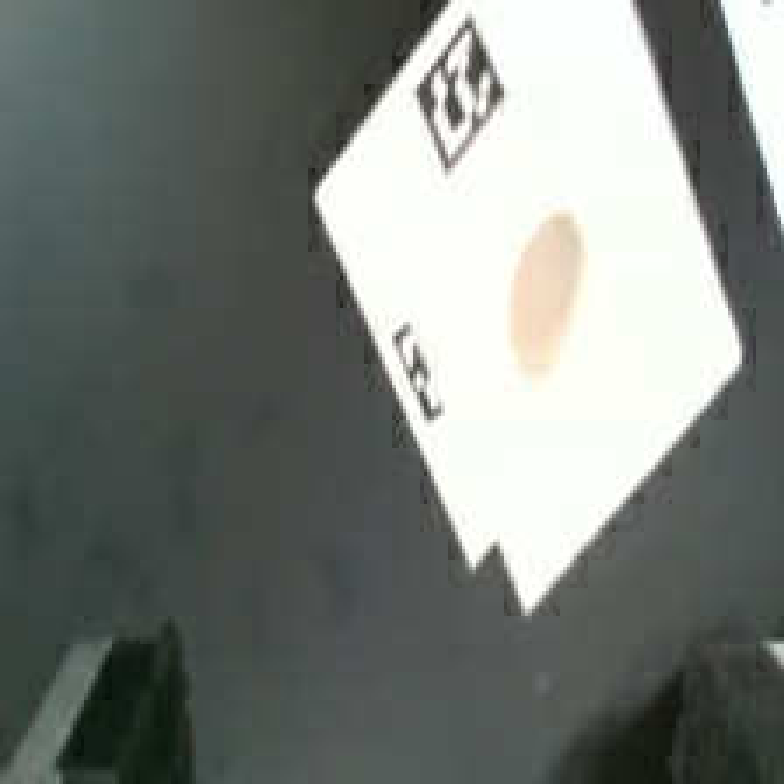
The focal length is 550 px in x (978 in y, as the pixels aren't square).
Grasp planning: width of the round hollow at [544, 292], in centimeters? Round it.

2 centimeters

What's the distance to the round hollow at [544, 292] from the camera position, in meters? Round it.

0.19 meters

